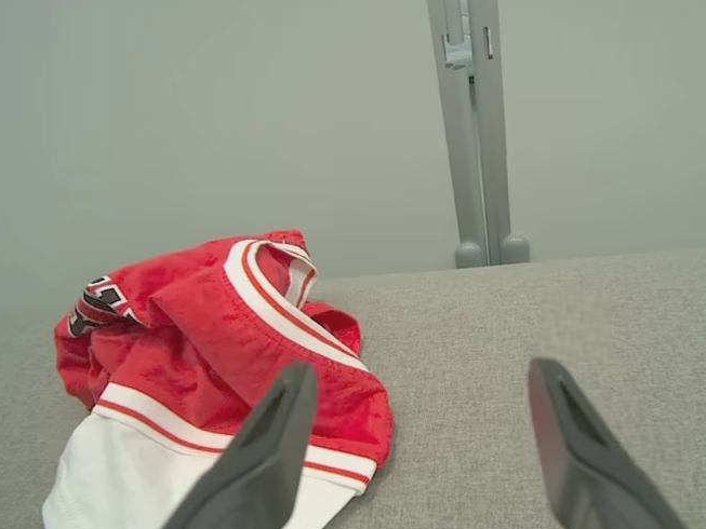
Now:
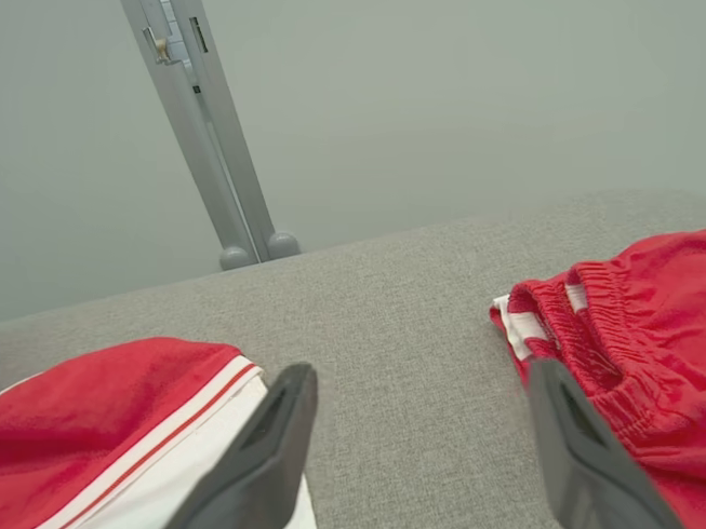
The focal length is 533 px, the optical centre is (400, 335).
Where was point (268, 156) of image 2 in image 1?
[523, 160]
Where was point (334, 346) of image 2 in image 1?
[643, 353]
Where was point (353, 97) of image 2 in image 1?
[620, 109]
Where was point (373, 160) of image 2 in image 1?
[626, 173]
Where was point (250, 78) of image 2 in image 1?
[523, 84]
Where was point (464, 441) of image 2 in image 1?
out of view
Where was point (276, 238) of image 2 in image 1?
[510, 239]
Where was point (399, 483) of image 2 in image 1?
out of view
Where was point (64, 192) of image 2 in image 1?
[337, 176]
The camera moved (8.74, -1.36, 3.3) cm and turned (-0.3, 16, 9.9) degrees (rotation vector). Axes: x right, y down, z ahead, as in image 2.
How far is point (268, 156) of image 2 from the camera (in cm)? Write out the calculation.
Match in image 1: (523, 160)
Lens distortion: small
Without the rotation = (523, 160) rotated by (0.3, -16, -9.9) degrees = (341, 154)
Parallax in x = 341 - 268 = 73 px
Pixels from centre = 341 - 400 = -59 px
Depth = (focal length * move right - pixels from centre * move ahead) / parallax = (533 * 8.74 - (-59) * 3.3) / 73 = (4658.42 - (-194.7)) / 73 = 4853.12 / 73 = 66.5 cm
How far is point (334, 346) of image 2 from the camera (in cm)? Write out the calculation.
Match in image 1: (643, 353)
Lens distortion: small
Without the rotation = (643, 353) rotated by (0.3, -16, -9.9) degrees = (480, 322)
Parallax in x = 480 - 334 = 146 px
Pixels from centre = 480 - 400 = 80 px
Depth = (focal length * move right - pixels from centre * move ahead) / parallax = (533 * 8.74 - 80 * 3.3) / 146 = (4658.42 - 264) / 146 = 4394.42 / 146 = 30.1 cm
